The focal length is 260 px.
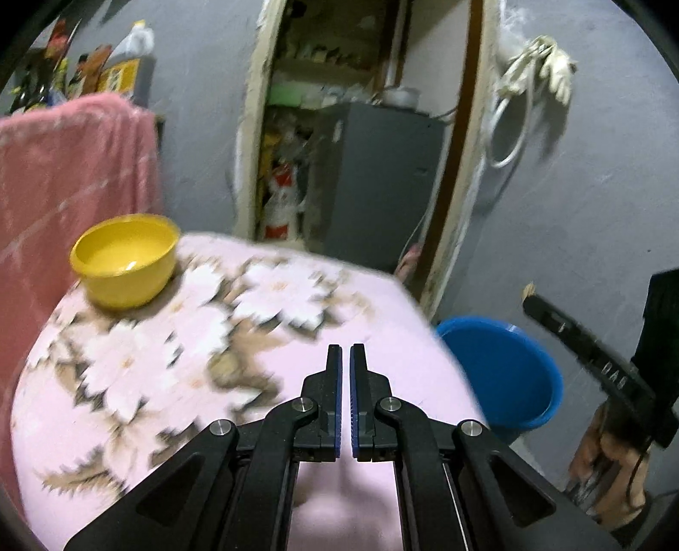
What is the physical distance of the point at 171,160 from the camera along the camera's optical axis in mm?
523

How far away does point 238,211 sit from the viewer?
0.66m

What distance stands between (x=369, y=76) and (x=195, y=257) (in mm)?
1979

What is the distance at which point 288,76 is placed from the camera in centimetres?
144.1

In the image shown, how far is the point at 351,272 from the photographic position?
1.237 ft

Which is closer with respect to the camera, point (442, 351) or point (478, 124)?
point (442, 351)

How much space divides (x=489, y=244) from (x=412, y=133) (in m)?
0.59

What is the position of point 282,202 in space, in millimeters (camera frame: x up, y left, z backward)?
(443, 344, -1537)

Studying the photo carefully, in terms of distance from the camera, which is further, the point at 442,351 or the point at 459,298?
the point at 459,298

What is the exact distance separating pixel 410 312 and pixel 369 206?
0.89 meters

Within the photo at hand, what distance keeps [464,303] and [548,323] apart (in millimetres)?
906

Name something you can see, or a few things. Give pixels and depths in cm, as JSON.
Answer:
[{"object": "pink floral-cloth tabletop", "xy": [177, 339], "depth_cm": 21.6}]

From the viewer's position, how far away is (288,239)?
1655mm

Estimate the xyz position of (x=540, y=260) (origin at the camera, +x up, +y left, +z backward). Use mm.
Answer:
(52, -620, -641)

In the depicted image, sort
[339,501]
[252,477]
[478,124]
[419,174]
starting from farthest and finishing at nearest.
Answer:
[419,174], [478,124], [339,501], [252,477]

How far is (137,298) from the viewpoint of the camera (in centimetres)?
21.1

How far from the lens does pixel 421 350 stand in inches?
10.56

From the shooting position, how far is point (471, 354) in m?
0.49
